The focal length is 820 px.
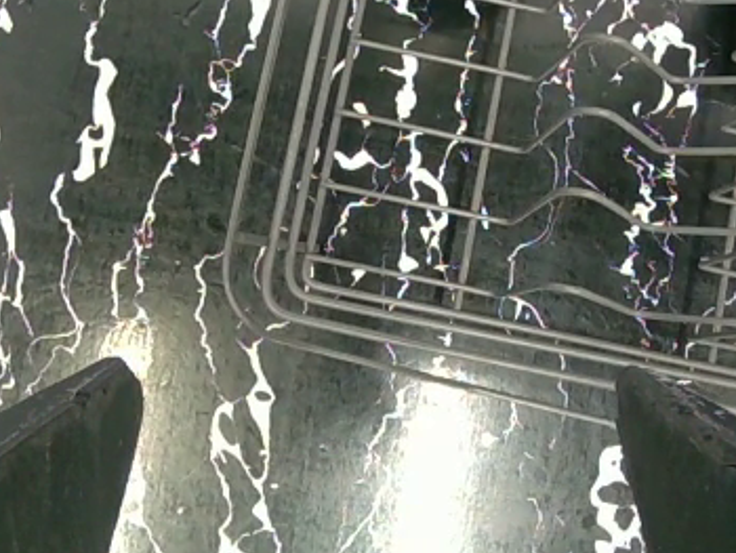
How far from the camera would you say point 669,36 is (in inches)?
14.37

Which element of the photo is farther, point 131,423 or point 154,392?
point 154,392

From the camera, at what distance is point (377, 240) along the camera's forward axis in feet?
1.15

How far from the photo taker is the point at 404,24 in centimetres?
35.7

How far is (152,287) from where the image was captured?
13.50 inches

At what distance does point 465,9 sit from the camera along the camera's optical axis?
1.176 feet

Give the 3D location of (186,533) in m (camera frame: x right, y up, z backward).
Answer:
(-0.075, -0.105, -0.338)

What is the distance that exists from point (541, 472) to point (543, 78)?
0.17 metres

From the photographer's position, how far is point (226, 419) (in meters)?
0.34

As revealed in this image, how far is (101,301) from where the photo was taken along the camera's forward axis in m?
0.34

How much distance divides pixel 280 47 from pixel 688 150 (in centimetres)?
18.5

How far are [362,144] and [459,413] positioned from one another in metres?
0.12

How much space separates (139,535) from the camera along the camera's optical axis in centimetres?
33.7

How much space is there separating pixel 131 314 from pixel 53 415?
23.6 centimetres

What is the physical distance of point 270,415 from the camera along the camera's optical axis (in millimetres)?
343

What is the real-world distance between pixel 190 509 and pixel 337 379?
80 millimetres

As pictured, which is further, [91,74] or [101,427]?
[91,74]

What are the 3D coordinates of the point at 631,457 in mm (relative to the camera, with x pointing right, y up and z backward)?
(46, -31, -140)

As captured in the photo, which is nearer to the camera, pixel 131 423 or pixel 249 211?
pixel 131 423

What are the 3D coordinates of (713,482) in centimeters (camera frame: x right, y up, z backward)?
(4.5, -2.7, -10.5)

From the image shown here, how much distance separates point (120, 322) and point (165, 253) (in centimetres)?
3.4
